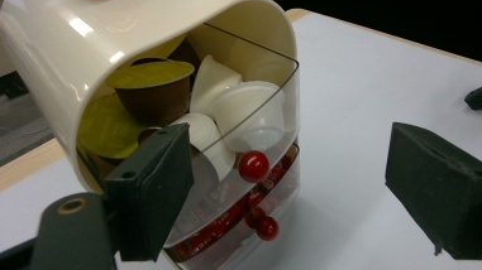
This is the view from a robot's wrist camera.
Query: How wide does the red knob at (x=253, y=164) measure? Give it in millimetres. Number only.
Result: 17
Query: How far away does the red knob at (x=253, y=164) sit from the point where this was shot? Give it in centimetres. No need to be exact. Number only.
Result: 14
